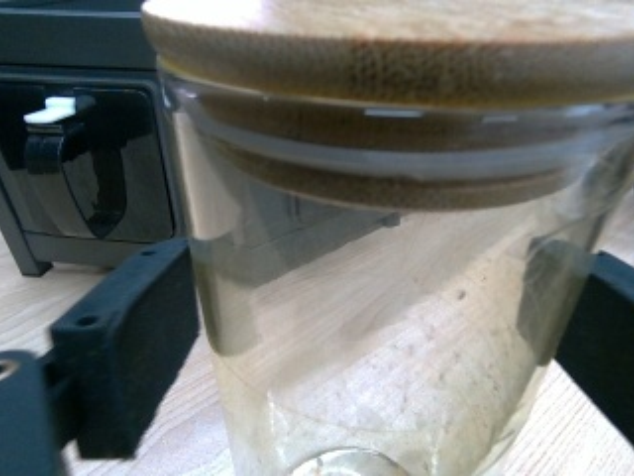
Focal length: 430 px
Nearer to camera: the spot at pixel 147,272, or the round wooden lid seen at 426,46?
The round wooden lid seen at 426,46
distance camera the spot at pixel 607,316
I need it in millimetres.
73mm
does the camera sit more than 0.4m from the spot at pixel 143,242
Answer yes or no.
No
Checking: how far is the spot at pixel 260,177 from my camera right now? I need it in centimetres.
4.6cm
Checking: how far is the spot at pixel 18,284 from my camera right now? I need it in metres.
0.254m
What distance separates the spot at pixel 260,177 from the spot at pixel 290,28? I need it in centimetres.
1.6cm
